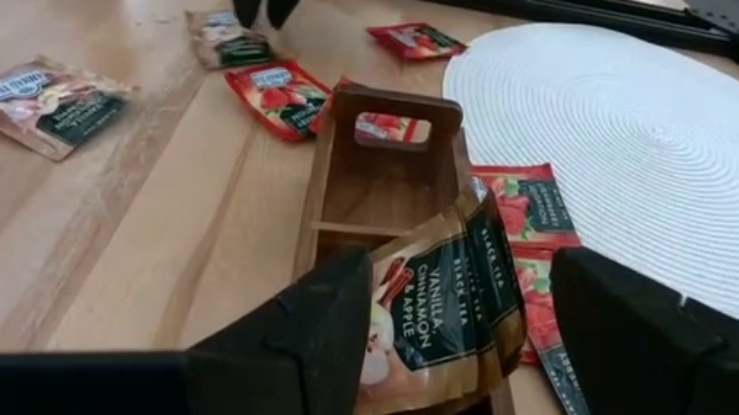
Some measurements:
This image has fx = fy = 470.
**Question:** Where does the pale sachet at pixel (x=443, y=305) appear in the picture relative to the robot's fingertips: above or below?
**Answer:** below

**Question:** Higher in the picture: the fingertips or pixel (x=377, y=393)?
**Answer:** the fingertips

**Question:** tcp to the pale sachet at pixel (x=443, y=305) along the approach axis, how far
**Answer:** 35 mm

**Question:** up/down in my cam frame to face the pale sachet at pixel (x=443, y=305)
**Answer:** down

